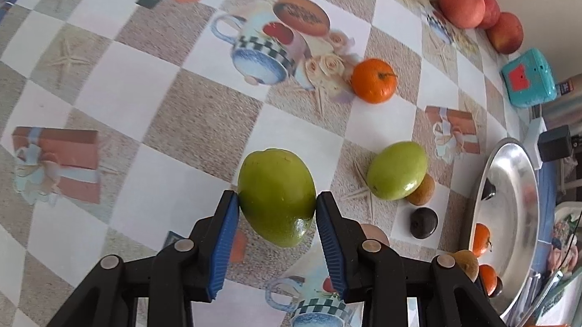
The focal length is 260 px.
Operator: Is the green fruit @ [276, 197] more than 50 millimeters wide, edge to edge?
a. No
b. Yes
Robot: a
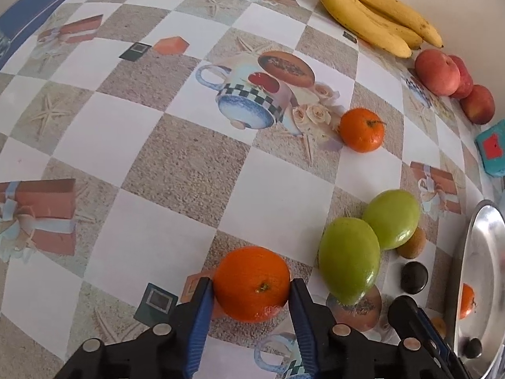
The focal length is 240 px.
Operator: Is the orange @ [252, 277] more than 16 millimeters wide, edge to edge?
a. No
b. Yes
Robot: b
